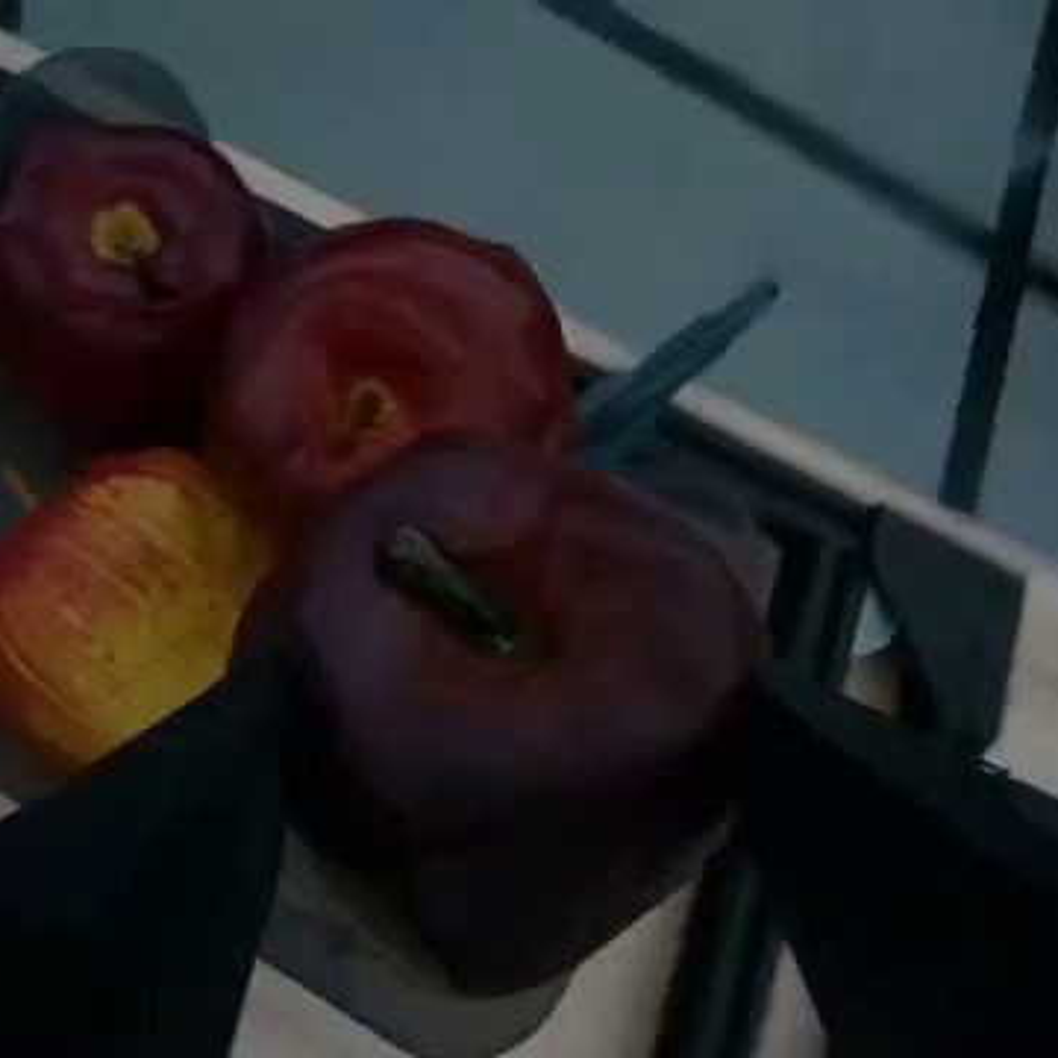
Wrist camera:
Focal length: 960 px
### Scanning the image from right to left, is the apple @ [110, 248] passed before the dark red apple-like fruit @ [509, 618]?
No.

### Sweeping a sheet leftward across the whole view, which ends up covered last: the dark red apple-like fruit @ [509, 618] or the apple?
The apple.

